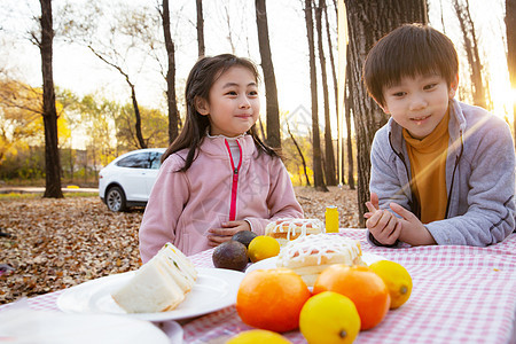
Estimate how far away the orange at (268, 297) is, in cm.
81.9
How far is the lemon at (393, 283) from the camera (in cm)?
94.3
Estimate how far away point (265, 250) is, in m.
1.501
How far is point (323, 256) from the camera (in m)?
1.092
